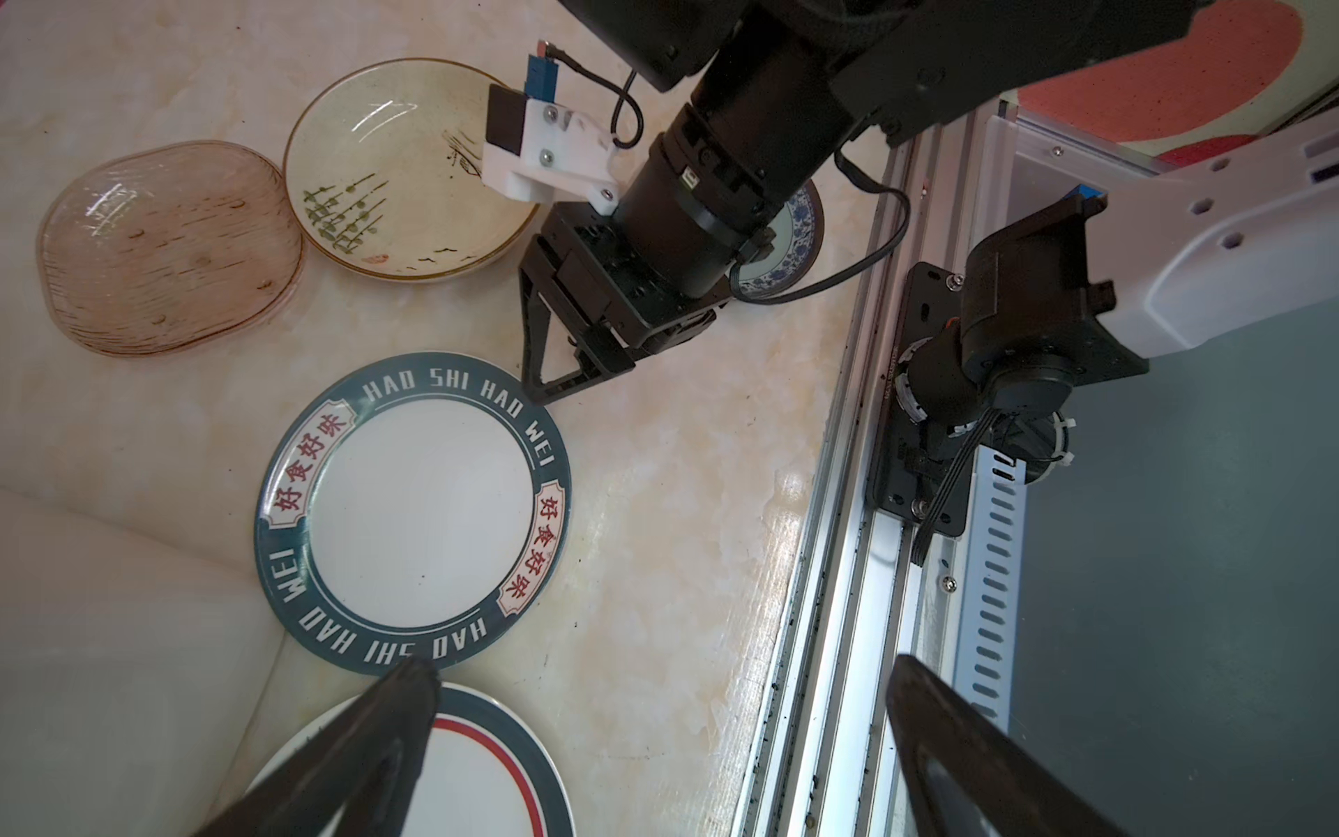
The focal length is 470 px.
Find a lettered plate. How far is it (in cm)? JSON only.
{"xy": [412, 508], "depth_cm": 29.8}
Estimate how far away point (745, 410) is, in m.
0.341
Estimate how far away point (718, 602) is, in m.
0.303
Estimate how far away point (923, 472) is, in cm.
32.9
